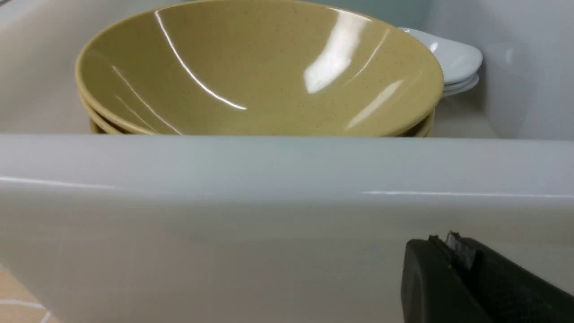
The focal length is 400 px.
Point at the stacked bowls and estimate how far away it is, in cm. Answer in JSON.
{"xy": [251, 67], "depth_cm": 34.0}
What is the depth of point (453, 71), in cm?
41.8
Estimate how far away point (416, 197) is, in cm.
12.4
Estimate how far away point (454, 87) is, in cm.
39.2
